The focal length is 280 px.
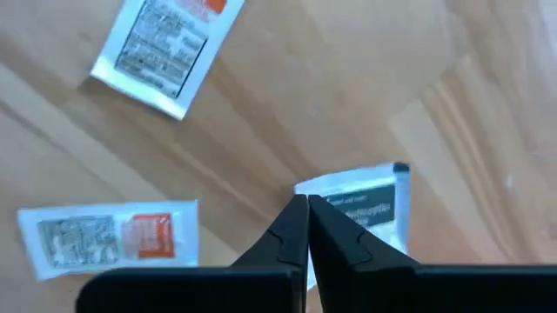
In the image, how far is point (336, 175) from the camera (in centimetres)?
13.2

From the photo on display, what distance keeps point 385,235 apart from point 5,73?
0.17 meters

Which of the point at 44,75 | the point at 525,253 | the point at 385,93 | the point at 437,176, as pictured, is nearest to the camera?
the point at 44,75

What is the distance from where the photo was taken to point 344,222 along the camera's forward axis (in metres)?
0.08

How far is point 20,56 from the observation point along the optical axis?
94 millimetres

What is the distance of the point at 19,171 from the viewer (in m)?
0.11

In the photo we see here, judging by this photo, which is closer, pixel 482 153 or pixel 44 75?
pixel 44 75

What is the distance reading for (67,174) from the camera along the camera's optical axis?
0.361ft

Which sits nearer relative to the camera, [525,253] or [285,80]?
[285,80]

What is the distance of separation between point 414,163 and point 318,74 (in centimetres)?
6.7

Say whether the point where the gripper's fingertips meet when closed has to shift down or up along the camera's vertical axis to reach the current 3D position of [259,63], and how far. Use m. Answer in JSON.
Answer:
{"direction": "up", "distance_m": 0.055}

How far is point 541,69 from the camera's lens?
0.446 feet

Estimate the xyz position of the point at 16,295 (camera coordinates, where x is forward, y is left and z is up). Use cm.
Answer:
(12.3, 11.8, -6.1)

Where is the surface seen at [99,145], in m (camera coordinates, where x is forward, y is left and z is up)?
(0.109, 0.072, 0.004)

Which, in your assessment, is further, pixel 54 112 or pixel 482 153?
pixel 482 153

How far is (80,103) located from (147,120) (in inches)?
0.91

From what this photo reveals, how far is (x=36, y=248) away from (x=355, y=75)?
15.3cm

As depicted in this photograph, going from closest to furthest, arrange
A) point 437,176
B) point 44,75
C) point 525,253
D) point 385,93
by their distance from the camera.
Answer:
point 44,75
point 385,93
point 437,176
point 525,253

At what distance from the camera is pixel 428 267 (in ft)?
0.12

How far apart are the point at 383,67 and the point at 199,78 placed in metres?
0.08

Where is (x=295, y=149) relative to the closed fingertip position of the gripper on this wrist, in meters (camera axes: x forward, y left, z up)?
(0.016, 0.006, 0.022)

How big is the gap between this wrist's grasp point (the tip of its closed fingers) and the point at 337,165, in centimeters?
3.1

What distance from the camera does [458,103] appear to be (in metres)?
0.13

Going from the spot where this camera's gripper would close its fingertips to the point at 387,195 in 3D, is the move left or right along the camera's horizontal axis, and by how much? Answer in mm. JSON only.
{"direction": "right", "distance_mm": 41}

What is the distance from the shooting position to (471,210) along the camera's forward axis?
0.525 ft

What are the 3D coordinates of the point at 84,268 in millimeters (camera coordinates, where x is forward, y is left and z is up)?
(125, 89, -50)

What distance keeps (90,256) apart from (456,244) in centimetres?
19.4
